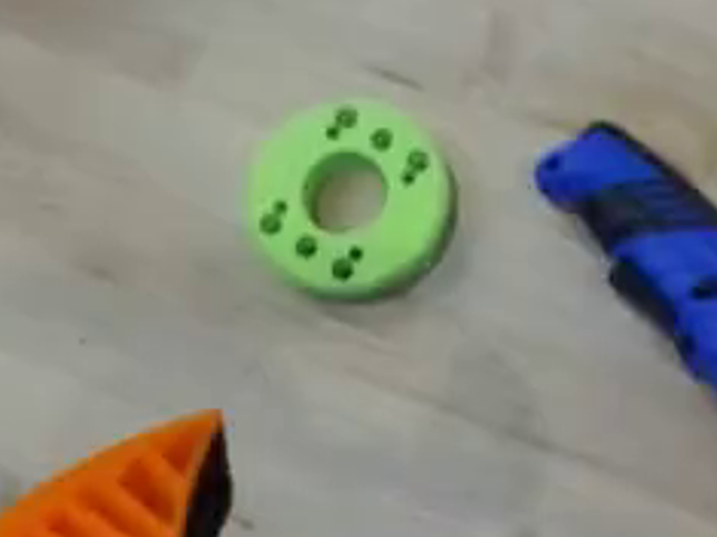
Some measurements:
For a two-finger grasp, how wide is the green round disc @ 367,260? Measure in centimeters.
8.7 cm

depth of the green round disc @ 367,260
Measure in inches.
18.6 in

